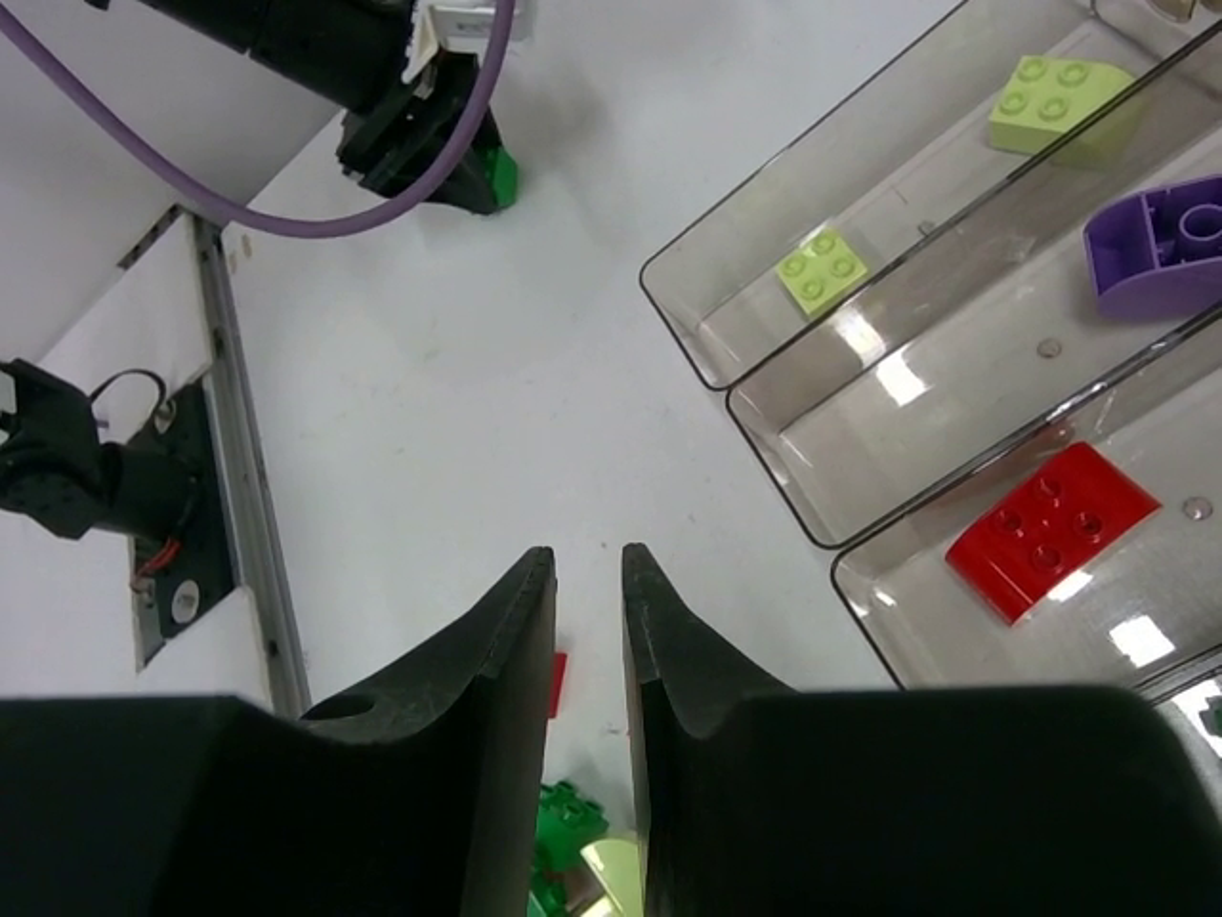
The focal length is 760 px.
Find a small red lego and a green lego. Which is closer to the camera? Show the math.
Small red lego: pixel (1079, 505), depth ≈ 24.3 cm
Green lego: pixel (825, 268), depth ≈ 33.4 cm
Comparison: 24.3 < 33.4
Closer: small red lego
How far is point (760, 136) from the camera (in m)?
0.397
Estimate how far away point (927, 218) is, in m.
0.339
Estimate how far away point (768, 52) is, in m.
0.410
